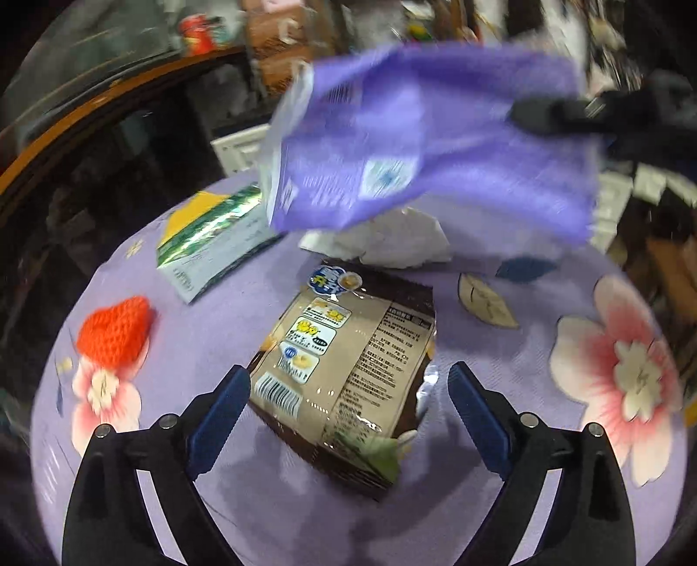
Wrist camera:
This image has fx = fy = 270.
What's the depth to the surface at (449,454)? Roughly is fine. The camera is 11 centimetres from the surface at (449,454).
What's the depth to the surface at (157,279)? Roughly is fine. The camera is 24 centimetres from the surface at (157,279).
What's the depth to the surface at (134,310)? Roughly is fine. The camera is 18 centimetres from the surface at (134,310).
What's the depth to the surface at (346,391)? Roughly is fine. The camera is 13 centimetres from the surface at (346,391).
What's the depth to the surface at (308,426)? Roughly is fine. The camera is 11 centimetres from the surface at (308,426).
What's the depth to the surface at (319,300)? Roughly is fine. The camera is 17 centimetres from the surface at (319,300).
